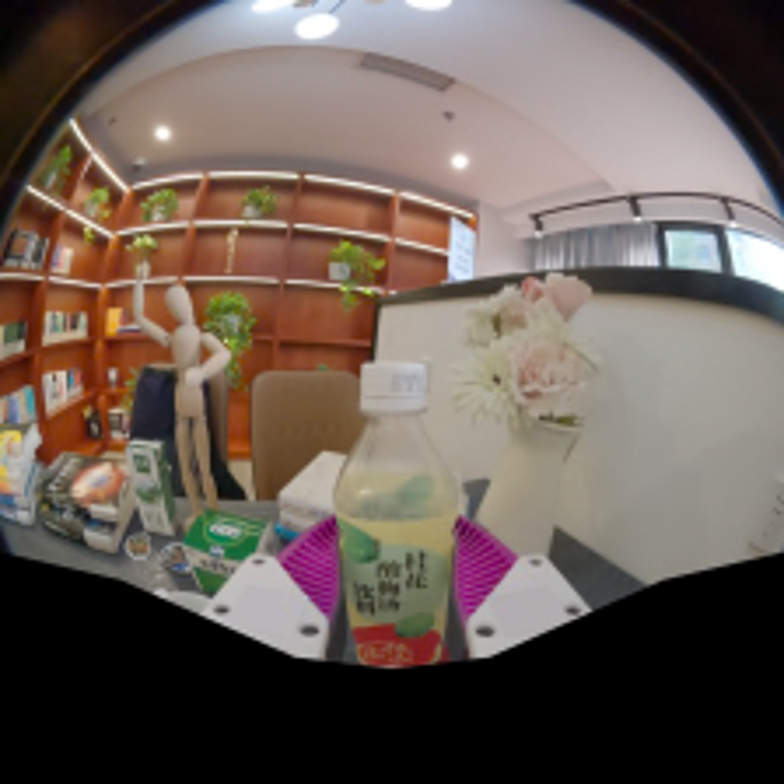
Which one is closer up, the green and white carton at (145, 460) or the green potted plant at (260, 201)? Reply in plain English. That's the green and white carton.
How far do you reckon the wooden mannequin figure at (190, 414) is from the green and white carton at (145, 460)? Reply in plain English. Roughly 10.2 cm in a straight line.
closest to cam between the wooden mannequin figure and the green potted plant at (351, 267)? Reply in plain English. I'd say the wooden mannequin figure.
